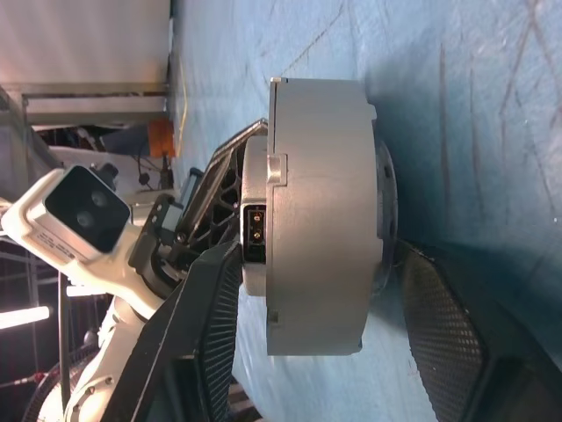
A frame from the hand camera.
Question: Tell me which of the spot at 400,20 and the housing near 320,211 is more distant from the lens.
(A) the housing near 320,211 (B) the spot at 400,20
Answer: B

Question: How far from the camera would you say the spot at 163,307 is?
(A) 0.02 metres (B) 0.05 metres (C) 0.07 metres (D) 0.03 metres
Answer: C

Question: Along the viewing direction, how far away is the spot at 282,287?
(A) 0.19 metres (B) 0.13 metres (C) 0.09 metres
Answer: C

Question: Could you check if the spot at 107,35 is closer to the camera than 0.31 metres?
(A) No (B) Yes
Answer: A

Question: distance from camera to the spot at 508,101?
(A) 0.16 metres (B) 0.04 metres (C) 0.08 metres
Answer: C

Question: Which of the spot at 195,369 and the spot at 456,106 is at the front, depth-wise?
(A) the spot at 195,369 (B) the spot at 456,106
Answer: A

Question: What is the true 3D distance from the housing near 320,211 to the spot at 195,369?
(A) 0.04 metres (B) 0.08 metres
Answer: A

Question: Judging from the image, how far is the spot at 107,35 from the spot at 456,106?
(A) 0.10 metres (B) 0.90 metres (C) 0.21 metres (D) 0.43 metres
Answer: B

